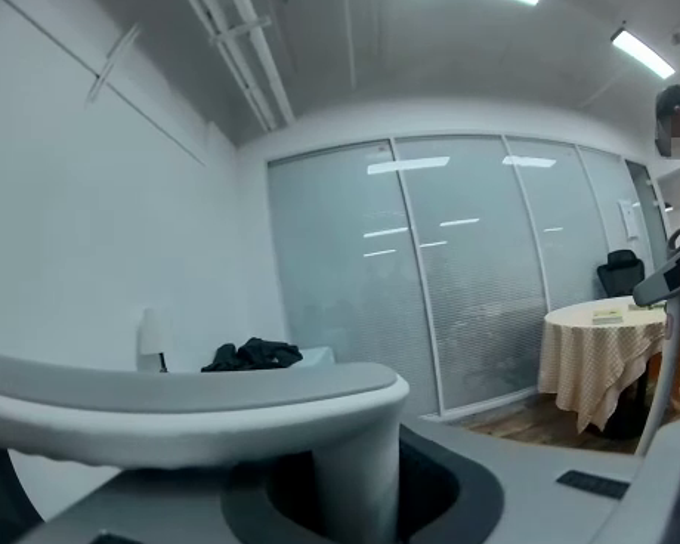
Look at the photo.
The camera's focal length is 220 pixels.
measured depth of pixel <414, 113>:
5.9 ft
measured depth of pixel <231, 263>:
5.1 ft
measured depth of pixel <263, 167>:
6.0 ft
measured depth of pixel <549, 263>:
4.9 ft
